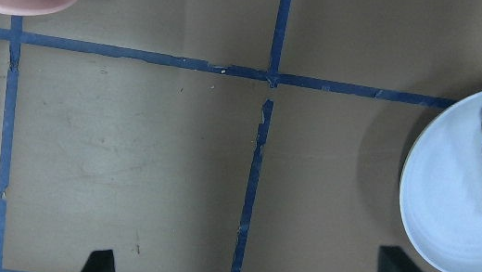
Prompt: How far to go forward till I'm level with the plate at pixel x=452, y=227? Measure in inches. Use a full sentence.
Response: In the pointing direction, the distance still to close between the jaws and the plate at pixel x=452, y=227 is 10.9 in.

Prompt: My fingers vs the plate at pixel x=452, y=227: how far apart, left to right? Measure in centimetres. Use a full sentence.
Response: To be in line with the plate at pixel x=452, y=227, the fingertips should slide 24.2 cm right.

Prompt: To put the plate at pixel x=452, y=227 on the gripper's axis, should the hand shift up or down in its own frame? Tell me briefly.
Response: Move the gripper down.

